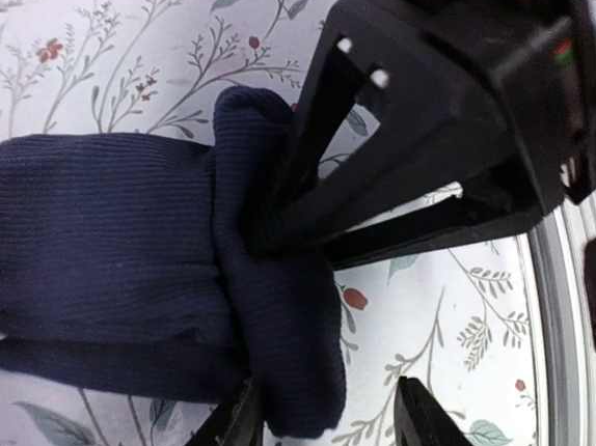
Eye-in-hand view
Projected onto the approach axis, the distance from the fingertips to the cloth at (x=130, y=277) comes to 0.015 meters.
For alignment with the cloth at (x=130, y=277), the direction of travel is left.
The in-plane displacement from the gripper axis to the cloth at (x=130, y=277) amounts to 0.061 meters to the left and 0.029 meters up.
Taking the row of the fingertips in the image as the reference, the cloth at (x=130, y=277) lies above it.
